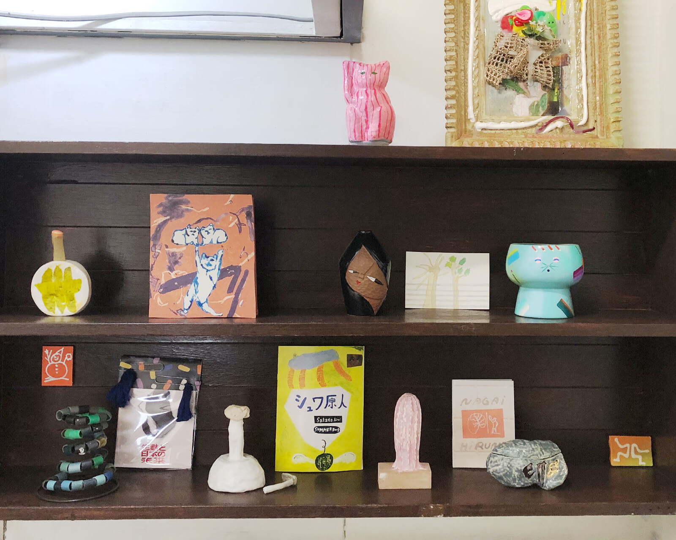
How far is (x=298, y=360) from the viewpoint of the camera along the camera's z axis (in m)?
1.31

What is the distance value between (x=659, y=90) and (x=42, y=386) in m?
1.73

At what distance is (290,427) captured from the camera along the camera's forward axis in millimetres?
1293

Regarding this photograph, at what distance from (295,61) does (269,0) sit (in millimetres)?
190

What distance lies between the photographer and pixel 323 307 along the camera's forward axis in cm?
134

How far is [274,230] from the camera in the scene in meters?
1.34

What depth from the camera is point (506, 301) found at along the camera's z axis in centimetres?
135

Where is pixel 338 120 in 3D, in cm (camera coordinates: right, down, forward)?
(0, -38, 135)

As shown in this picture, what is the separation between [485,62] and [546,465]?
96cm

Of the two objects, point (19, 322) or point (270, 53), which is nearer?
point (19, 322)

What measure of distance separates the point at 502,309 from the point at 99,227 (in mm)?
1031

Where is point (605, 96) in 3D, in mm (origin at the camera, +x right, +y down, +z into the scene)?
(655, -425, 1307)

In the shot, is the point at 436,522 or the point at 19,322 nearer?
the point at 19,322

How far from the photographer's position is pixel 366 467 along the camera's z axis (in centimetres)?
132

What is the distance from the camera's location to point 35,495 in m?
1.14

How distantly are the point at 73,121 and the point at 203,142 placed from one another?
0.35 metres

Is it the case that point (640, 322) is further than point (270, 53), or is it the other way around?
point (270, 53)

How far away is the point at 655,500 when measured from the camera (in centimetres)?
113

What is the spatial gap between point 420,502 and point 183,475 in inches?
22.0

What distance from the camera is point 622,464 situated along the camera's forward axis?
1333mm

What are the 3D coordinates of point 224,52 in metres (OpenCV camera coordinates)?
(-0.29, -0.55, 1.34)
